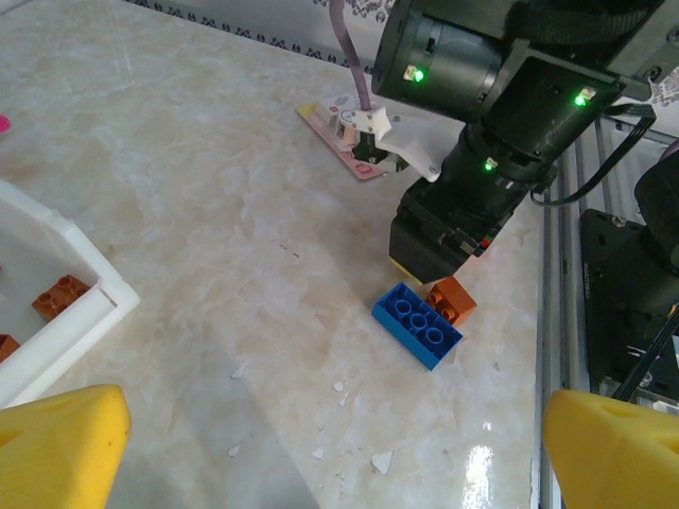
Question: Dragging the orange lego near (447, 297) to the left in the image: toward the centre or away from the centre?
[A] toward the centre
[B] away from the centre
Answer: [A] toward the centre

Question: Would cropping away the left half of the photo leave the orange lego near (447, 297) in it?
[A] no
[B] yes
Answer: [B] yes

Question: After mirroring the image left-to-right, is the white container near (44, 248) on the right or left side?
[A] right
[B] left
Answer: [A] right

